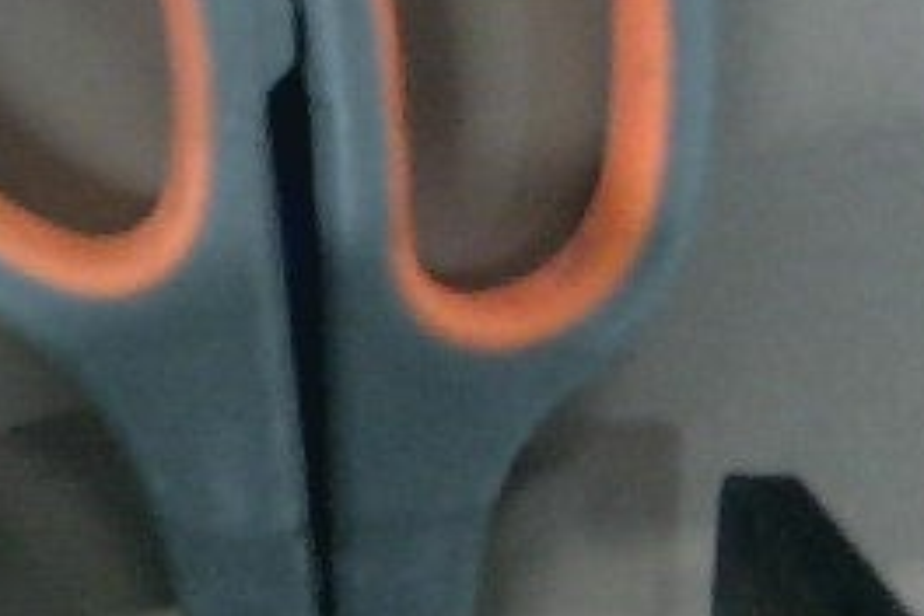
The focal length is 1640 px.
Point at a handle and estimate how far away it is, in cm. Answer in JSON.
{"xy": [446, 372], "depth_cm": 14.1}
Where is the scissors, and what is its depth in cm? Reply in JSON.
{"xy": [327, 600], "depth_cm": 15.1}
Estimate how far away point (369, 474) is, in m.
0.143
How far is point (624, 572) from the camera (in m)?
0.157
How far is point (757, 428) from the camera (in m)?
0.155
